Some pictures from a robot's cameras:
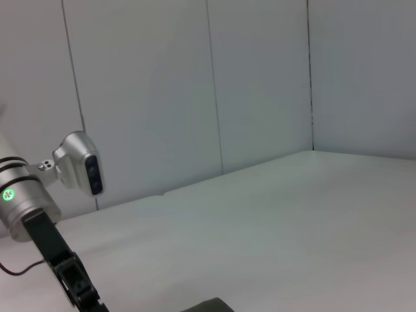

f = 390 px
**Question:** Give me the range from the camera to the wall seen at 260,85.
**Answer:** Approximately 120.0cm.

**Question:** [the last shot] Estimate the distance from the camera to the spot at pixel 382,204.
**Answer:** I'd say 76.3cm.

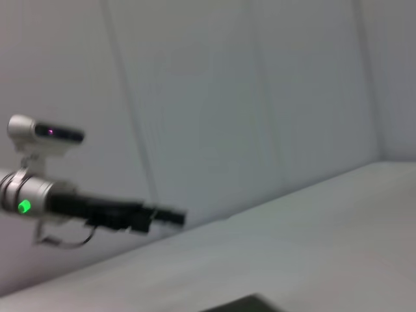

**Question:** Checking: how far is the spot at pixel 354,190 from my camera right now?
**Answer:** The depth is 98.8cm.

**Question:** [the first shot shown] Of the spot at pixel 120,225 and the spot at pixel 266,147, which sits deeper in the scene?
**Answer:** That would be the spot at pixel 266,147.

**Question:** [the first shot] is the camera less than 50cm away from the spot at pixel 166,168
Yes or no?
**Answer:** No.

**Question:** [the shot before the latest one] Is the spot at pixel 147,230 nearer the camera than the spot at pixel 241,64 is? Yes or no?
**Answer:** Yes.

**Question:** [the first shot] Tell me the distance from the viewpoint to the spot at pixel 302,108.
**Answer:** It's roughly 131.4cm from the lens.

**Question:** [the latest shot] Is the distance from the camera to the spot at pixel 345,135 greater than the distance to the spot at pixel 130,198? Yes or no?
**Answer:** Yes.

